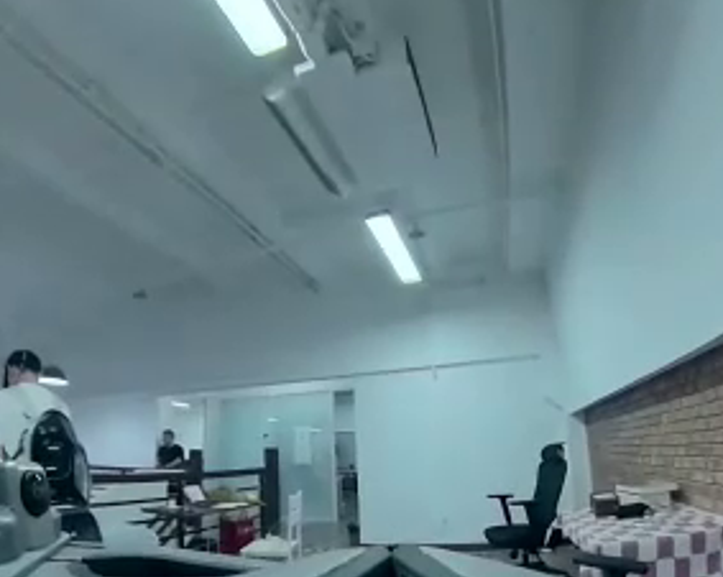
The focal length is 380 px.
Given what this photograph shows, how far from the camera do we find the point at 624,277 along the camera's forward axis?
1.793 meters

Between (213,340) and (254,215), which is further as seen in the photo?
(213,340)

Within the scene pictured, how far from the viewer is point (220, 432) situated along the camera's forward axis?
511.3 cm

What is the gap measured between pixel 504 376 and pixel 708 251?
3.172 metres

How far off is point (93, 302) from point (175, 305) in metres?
1.205

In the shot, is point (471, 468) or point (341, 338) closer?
point (471, 468)

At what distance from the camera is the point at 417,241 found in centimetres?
355.2

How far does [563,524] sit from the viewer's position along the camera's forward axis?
1.505 metres

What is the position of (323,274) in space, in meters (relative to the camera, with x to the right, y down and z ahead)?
(-0.480, -0.181, 4.867)

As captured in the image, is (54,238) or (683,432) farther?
(54,238)

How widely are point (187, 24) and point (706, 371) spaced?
3101mm

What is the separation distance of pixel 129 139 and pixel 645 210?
3218mm

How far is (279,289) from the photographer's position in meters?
5.265

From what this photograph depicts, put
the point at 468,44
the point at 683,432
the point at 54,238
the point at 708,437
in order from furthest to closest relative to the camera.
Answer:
the point at 54,238 > the point at 468,44 > the point at 683,432 > the point at 708,437

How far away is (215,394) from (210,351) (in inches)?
24.23

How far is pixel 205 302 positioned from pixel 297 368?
1.888m

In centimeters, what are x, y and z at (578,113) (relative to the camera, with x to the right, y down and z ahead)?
(129.9, -112.4, 212.3)

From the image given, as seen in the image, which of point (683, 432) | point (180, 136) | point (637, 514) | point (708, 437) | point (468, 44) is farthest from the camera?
point (180, 136)

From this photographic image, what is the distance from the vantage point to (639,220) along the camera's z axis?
60.22 inches

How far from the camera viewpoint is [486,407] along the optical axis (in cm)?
388.1

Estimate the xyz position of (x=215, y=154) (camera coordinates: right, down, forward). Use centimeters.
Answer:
(-113.1, -106.2, 294.4)

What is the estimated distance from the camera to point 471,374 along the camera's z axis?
407.3cm

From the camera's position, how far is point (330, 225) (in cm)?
389.9
